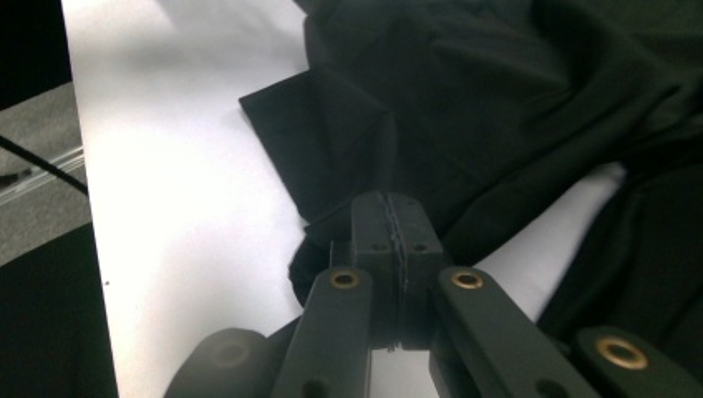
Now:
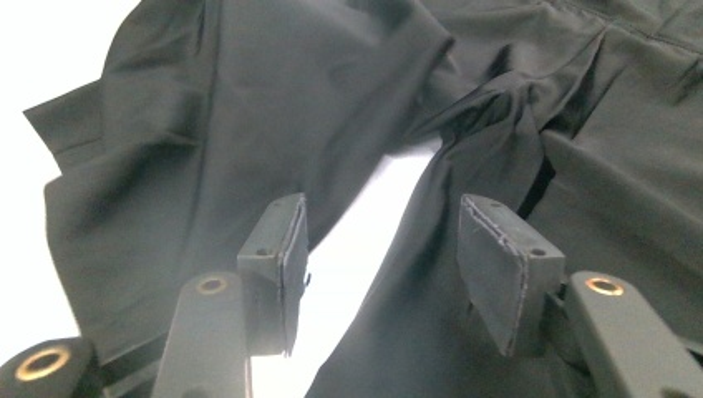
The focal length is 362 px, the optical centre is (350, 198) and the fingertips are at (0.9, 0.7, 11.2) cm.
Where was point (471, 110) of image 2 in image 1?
[674, 143]
